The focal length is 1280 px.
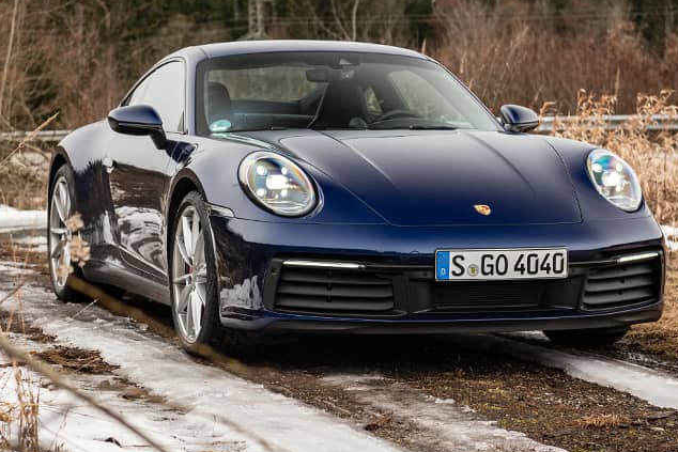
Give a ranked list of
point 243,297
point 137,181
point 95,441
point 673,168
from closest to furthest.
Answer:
point 95,441, point 243,297, point 137,181, point 673,168

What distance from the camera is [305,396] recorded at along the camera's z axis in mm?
4715

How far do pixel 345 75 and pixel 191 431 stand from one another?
2.83m

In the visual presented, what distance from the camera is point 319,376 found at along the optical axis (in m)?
5.13

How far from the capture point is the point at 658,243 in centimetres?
550

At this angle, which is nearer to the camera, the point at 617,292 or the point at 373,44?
the point at 617,292

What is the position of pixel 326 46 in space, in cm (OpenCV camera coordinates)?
(-7, -95, 677)

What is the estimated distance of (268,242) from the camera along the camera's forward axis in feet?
16.5

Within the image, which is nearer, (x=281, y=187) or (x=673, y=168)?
(x=281, y=187)

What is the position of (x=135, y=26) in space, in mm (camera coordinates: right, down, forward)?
(-6781, -6656, 42213)

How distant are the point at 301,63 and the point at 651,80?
14501mm

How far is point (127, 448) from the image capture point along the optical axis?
144 inches

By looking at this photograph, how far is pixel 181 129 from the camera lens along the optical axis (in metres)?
6.16

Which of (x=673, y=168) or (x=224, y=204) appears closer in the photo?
(x=224, y=204)

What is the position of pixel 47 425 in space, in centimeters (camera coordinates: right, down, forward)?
(-86, 59, 376)

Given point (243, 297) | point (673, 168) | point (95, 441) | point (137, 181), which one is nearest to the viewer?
point (95, 441)

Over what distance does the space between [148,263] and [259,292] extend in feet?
4.18

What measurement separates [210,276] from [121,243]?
1.38 meters

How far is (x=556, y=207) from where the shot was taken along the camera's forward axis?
5.30m

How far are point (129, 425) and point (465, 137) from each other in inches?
166

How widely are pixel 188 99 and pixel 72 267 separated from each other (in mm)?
1343

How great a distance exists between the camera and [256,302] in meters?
5.08

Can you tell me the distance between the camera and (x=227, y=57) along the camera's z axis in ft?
21.2
